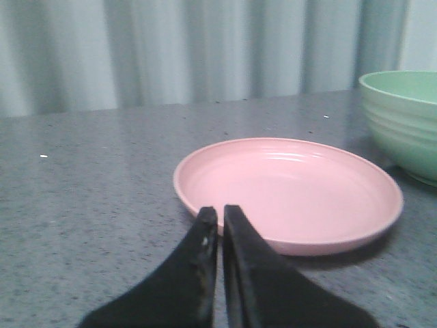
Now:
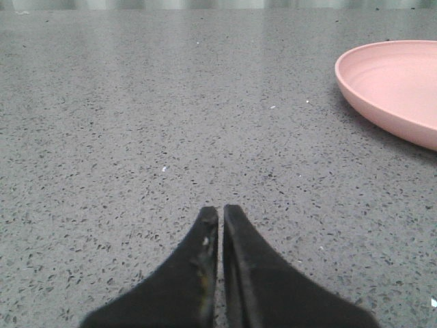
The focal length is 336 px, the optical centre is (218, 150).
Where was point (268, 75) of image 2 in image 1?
[117, 186]
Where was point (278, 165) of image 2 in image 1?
hidden
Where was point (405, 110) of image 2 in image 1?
hidden
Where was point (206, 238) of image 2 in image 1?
on the gripper
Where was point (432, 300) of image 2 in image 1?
out of view
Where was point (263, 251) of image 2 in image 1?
on the gripper
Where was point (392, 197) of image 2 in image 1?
hidden
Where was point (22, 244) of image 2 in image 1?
out of view
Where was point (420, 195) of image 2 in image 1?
hidden
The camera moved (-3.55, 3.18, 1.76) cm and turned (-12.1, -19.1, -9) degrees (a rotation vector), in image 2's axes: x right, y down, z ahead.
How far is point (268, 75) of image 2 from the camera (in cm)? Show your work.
In image 1: (117, 186)
Lens distortion: small
With the camera's turn undone = (117, 186) rotated by (12.1, 19.1, 9) degrees = (233, 107)
Parallax in x = 233 - 268 = -35 px
Pixels from centre = 233 - 218 = 15 px
Depth = (focal length × move right - pixels from centre × move ahead) / parallax = (336 × (-3.55) - 15 × 1.76) / (-35) = (-1192.8 - 26.4) / (-35) = -1219.2 / (-35) = 34.8 cm
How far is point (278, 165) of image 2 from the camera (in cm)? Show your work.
In image 1: hidden, so can't triangulate
Depth by eye ≈ 22.6 cm
